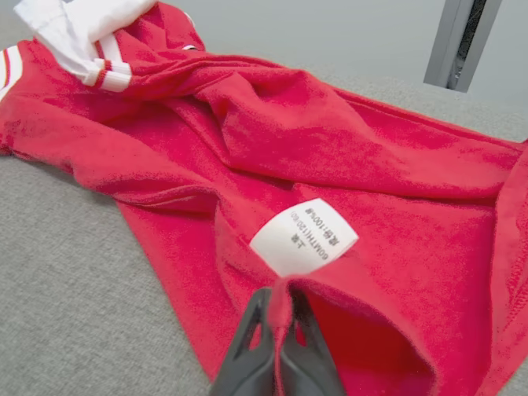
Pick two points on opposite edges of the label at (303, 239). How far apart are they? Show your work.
Physical span ≈ 2.9 cm
Endpoints: (271, 268), (336, 211)
Span in the image = sqrt((336 - 271)^2 + (268 - 211)^2) = 86 px
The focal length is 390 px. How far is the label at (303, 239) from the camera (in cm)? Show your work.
Depth = focal length * physical span / span in the image = 390 * 2.9 / 86 = 13.2 cm
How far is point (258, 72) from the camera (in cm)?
20.2
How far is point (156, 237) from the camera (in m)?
0.17
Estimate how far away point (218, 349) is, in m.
0.13
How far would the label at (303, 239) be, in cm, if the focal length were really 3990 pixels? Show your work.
Depth = focal length * physical span / span in the image = 3990 * 2.9 / 86 = 134.5 cm
